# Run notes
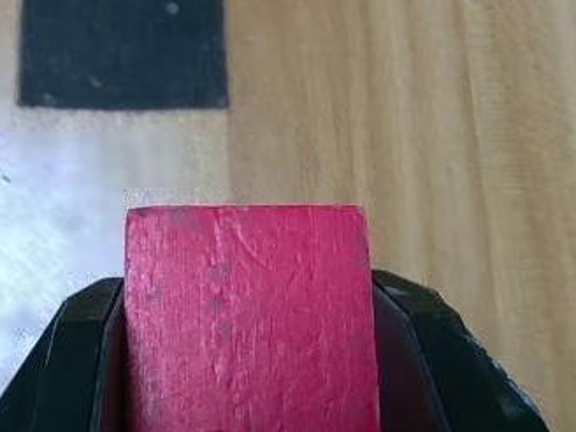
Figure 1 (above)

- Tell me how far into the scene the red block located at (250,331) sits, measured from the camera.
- 10.7 cm.
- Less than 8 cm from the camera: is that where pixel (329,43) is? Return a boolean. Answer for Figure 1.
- False
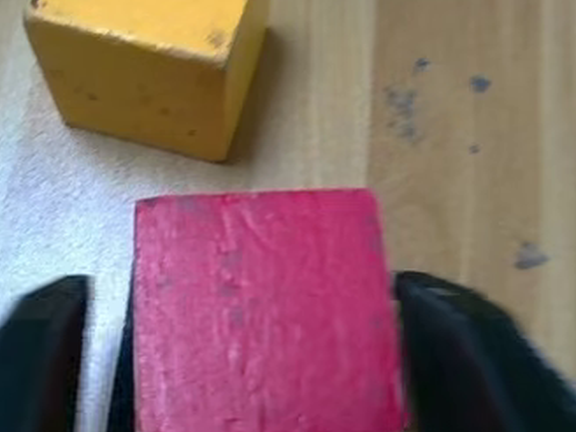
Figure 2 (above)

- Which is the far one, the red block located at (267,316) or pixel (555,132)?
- Pixel (555,132).
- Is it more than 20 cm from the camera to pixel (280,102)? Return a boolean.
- False
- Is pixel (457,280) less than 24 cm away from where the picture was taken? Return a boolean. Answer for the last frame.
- True
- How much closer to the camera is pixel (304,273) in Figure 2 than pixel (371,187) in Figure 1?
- 5.3 cm.
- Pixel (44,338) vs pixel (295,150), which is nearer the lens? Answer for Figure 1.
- Pixel (44,338).
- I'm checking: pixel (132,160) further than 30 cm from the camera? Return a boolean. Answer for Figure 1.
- False
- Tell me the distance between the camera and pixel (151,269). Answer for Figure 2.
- 10.7 cm.
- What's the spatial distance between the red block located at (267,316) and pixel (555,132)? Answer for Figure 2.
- 9.6 cm.
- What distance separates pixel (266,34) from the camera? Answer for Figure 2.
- 17.3 cm.
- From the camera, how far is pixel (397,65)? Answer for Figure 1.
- 17.3 cm.
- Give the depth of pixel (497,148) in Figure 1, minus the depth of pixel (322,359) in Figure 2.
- 6.6 cm.
